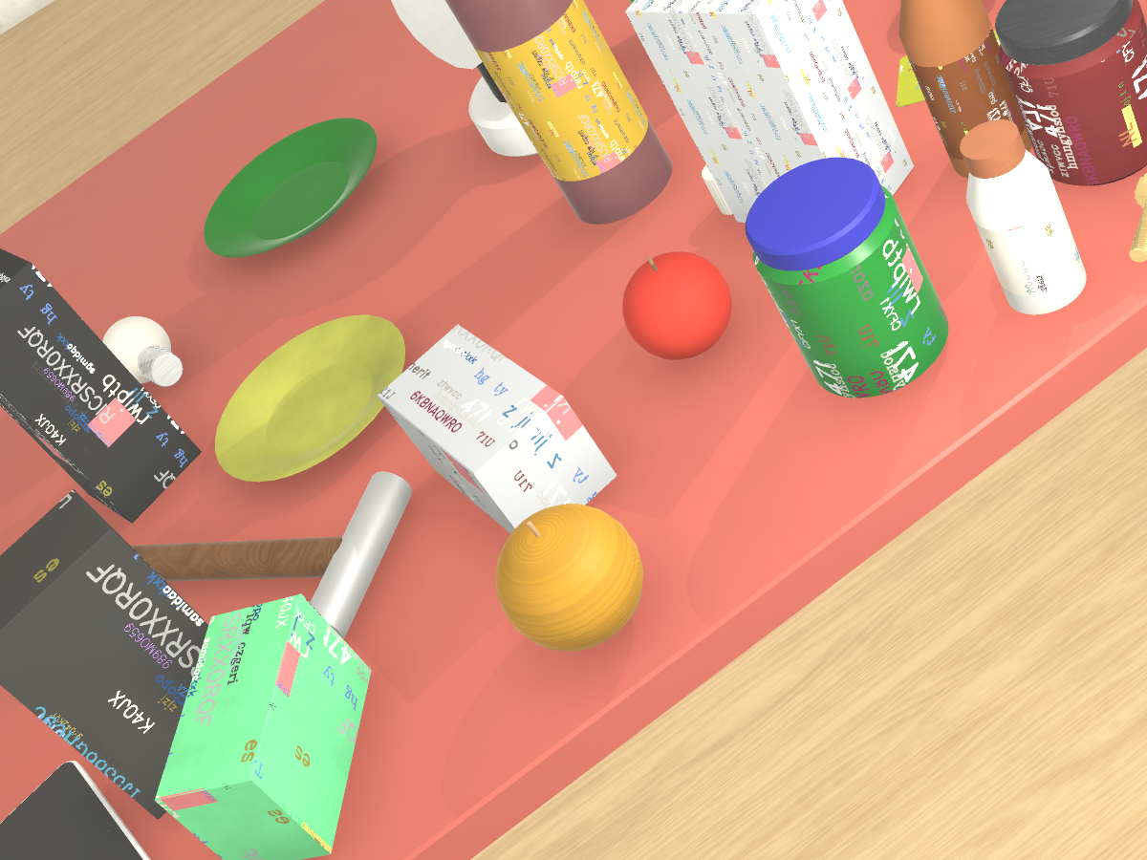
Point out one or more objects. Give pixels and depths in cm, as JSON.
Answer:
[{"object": "box", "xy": [495, 430], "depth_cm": 94.3}, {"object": "bottle", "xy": [1021, 220], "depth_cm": 86.7}]

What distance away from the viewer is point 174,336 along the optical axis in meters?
1.332

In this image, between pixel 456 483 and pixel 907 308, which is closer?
pixel 907 308

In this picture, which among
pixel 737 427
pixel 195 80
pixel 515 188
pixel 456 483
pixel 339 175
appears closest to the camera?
pixel 737 427

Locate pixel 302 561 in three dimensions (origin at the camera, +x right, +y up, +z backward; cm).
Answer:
(-16.4, -7.9, -102.7)

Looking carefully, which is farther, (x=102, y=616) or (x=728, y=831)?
(x=728, y=831)

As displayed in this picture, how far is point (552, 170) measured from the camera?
45.08 inches

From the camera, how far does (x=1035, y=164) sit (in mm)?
864

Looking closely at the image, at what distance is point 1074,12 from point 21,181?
298.4 centimetres

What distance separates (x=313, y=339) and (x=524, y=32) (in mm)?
282

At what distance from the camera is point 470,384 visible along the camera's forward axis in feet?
3.224

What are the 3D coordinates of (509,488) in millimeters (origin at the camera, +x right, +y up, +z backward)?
(-35, -33, -942)

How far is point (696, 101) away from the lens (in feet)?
3.332

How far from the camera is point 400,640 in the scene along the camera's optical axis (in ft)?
3.187

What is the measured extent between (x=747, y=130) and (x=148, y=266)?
2.071 ft

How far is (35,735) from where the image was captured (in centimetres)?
106.9

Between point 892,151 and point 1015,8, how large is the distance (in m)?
0.127

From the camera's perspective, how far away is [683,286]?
98.1 centimetres
